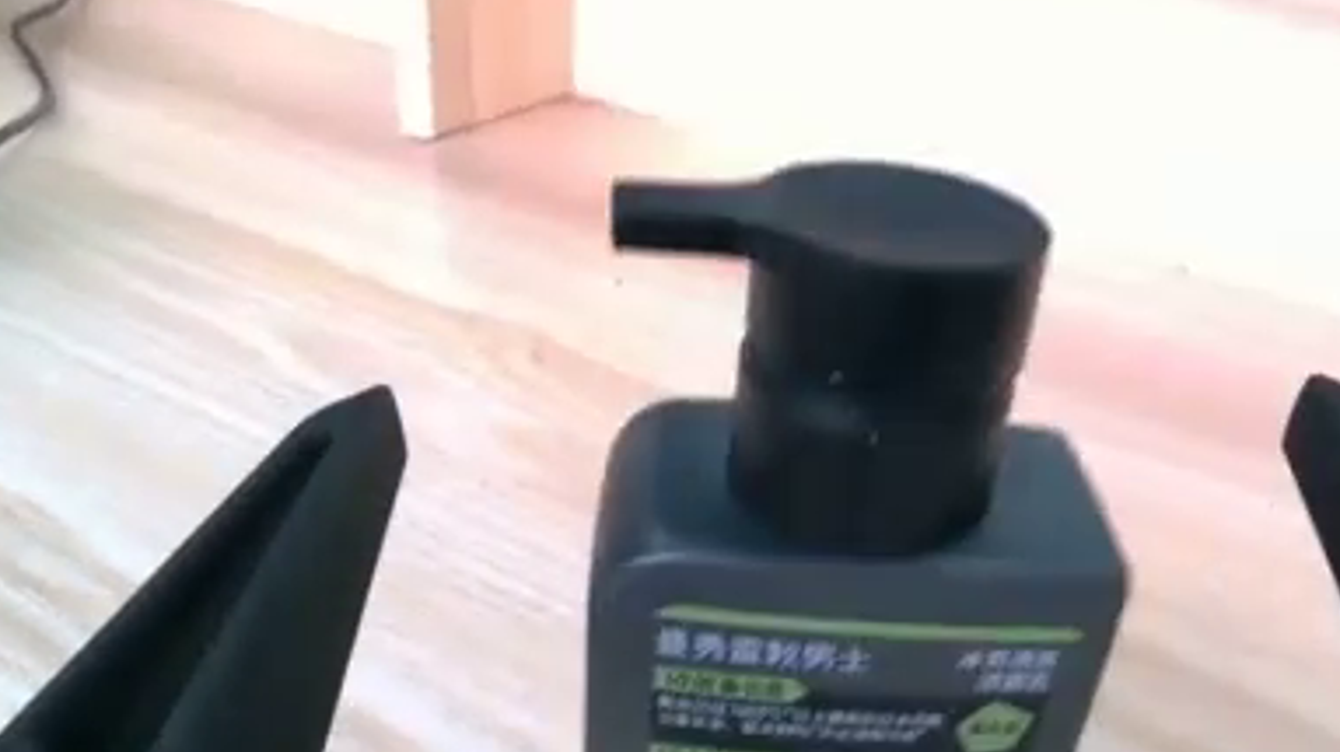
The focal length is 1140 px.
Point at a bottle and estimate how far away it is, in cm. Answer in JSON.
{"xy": [855, 596], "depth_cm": 12.2}
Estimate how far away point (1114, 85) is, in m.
0.460
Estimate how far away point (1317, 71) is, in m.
0.420
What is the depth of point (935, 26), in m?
0.485
